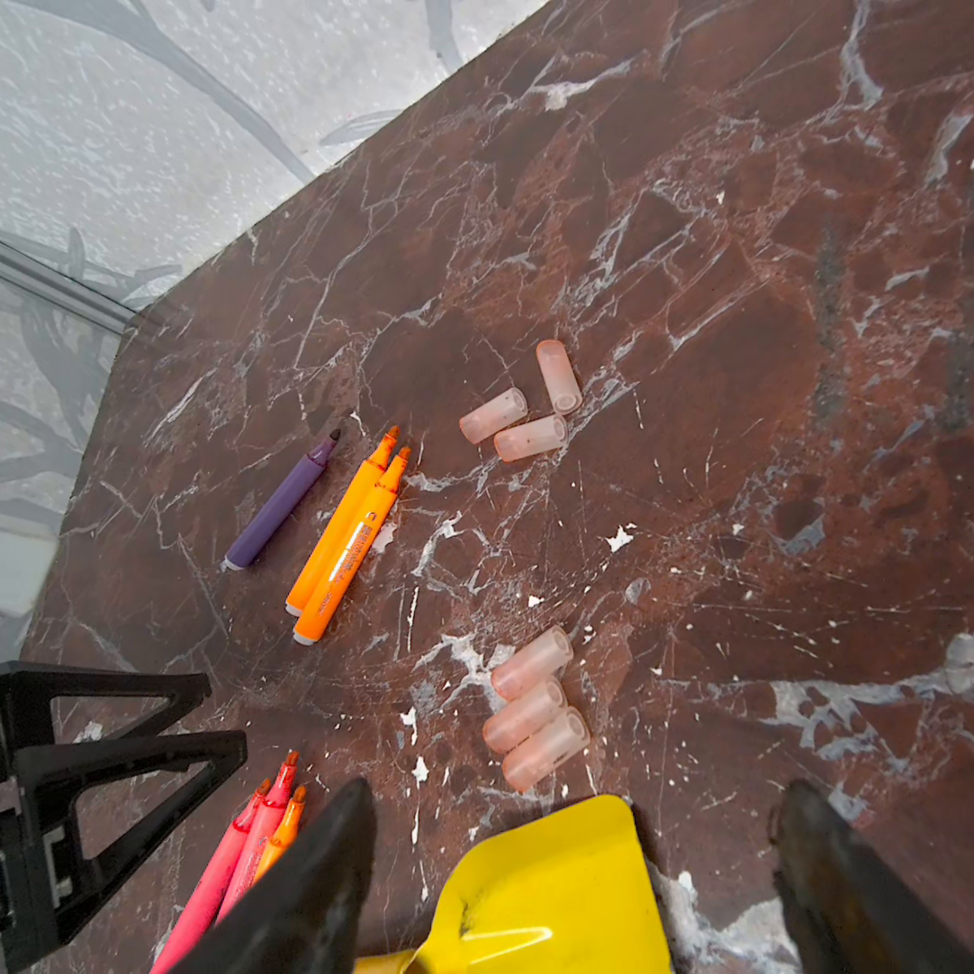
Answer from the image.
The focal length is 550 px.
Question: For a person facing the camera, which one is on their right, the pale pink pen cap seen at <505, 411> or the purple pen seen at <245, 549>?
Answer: the purple pen

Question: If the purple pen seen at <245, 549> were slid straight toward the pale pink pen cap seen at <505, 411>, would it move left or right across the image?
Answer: right

